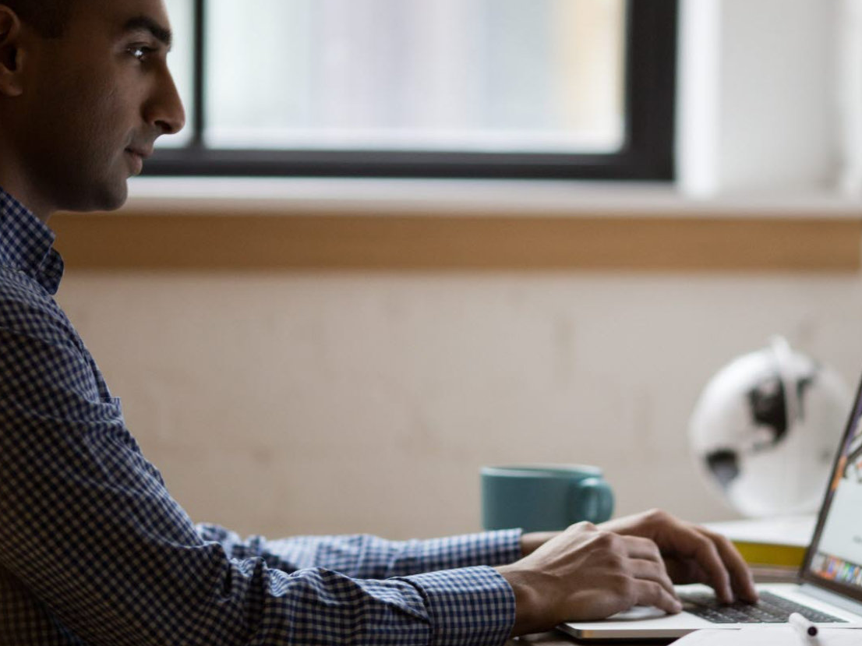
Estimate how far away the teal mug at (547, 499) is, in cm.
260.7
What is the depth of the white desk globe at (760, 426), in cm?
296.3
